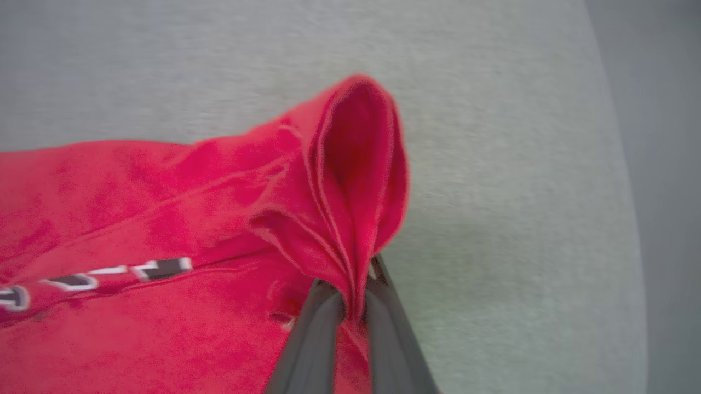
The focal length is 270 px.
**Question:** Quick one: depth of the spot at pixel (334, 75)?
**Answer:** About 175 mm

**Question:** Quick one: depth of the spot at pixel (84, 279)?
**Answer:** About 128 mm

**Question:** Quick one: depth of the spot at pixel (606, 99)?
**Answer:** About 188 mm

